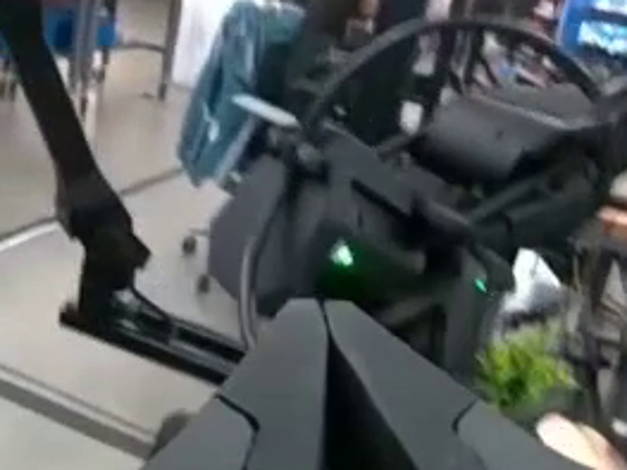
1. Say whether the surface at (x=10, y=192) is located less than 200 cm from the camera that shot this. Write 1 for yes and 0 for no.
0
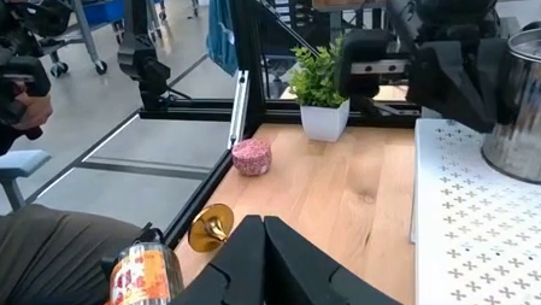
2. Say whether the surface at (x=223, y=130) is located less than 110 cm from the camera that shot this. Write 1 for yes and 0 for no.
0
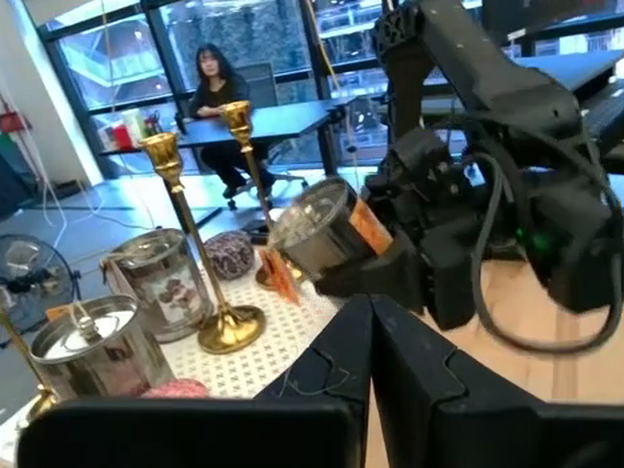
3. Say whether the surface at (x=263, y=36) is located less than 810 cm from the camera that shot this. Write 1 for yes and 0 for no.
1
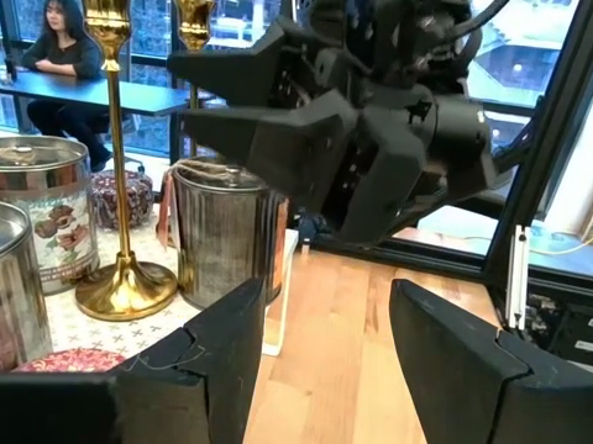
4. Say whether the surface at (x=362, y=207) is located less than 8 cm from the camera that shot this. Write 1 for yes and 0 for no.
0
